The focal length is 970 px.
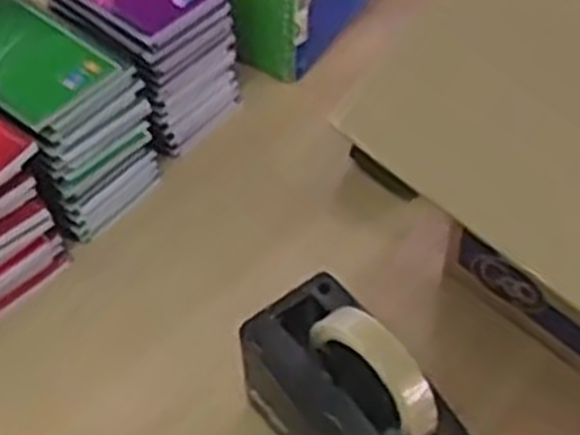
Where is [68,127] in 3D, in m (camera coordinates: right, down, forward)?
(-0.162, -0.064, 0.736)

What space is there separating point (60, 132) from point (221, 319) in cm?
20.3

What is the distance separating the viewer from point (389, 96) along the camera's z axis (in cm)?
49.1

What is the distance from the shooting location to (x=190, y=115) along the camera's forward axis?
0.87 metres

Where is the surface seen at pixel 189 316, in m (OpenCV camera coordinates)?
(-0.084, 0.084, 0.818)

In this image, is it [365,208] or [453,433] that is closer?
[453,433]

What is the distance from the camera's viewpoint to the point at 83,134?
2.460ft

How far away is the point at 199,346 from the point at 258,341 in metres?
0.20

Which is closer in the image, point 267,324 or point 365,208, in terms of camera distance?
point 267,324

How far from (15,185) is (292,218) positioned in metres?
0.22

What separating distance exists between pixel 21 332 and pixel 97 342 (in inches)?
2.36

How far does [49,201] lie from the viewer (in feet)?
2.54

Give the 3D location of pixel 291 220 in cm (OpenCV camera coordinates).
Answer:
(0.2, 0.4, 81.5)

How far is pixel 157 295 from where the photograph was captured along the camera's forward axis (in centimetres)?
81.5

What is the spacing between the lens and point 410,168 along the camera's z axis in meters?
0.49

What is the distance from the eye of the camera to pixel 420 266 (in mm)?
795

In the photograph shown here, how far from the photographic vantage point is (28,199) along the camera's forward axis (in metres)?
0.73

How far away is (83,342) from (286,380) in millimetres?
248

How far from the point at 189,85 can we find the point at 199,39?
43mm

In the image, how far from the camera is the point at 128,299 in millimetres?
808
